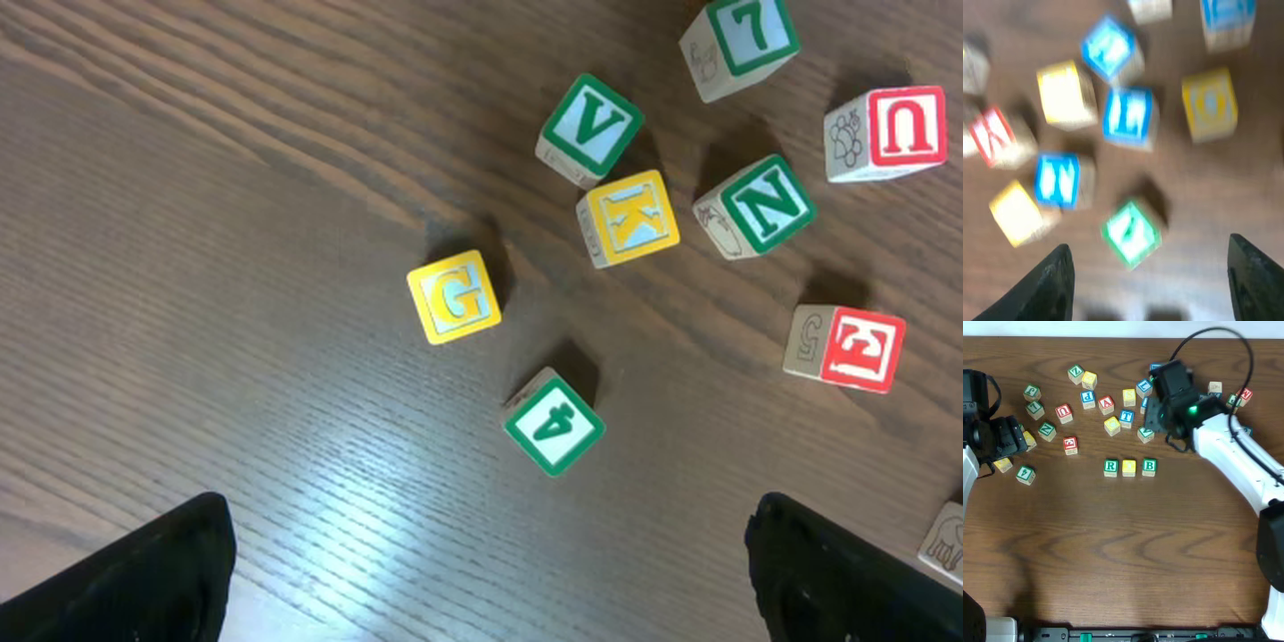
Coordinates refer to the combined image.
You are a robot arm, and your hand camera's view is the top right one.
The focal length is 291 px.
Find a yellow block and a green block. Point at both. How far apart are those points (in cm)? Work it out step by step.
Yellow block: at (1210, 105), depth: about 17.8 cm
Green block: at (1130, 234), depth: about 18.1 cm
Offset in the image plane: about 9.4 cm
Depth offset = 18.1 - 17.8 = 0.3 cm
Total distance = sqrt(offset in the image plane^2 + depth offset^2) = sqrt(9.4^2 + 0.3^2) = 9.4 cm
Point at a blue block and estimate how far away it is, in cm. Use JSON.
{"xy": [1128, 116], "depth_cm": 18.9}
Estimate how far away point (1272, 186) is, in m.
0.194
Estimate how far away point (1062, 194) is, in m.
0.194
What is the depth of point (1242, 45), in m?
0.207
